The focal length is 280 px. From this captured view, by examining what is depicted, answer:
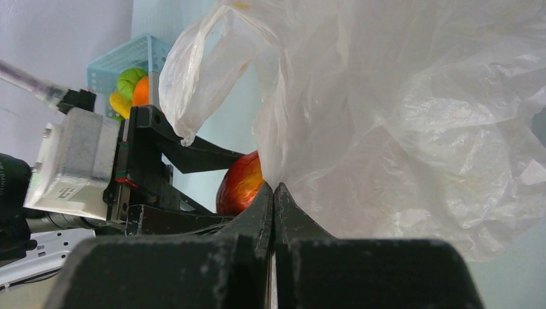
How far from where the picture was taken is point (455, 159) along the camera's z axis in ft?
0.844

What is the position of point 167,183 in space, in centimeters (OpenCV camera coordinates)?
(-9.9, 2.5, 25.3)

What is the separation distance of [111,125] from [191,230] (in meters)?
0.098

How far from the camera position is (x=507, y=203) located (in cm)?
23.8

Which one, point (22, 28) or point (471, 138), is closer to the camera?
point (471, 138)

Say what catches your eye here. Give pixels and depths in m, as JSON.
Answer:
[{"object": "pale grey labelled block", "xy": [75, 160], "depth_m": 0.148}]

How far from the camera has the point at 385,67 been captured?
0.948 ft

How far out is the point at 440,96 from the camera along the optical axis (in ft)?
0.868

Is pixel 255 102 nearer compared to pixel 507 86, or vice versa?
pixel 507 86

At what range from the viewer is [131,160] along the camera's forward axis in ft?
0.641

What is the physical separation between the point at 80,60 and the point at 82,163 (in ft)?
2.087

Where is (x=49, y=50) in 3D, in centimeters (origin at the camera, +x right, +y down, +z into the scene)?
(-48.5, -22.6, 58.9)

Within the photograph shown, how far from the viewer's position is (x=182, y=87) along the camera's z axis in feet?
0.634

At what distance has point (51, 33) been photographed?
584mm

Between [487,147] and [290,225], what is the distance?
9.65 inches

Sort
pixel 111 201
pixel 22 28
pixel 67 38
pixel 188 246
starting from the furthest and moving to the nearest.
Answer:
pixel 67 38 → pixel 22 28 → pixel 111 201 → pixel 188 246

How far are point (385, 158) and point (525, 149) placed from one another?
112 millimetres

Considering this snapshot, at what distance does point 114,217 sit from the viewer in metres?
0.183
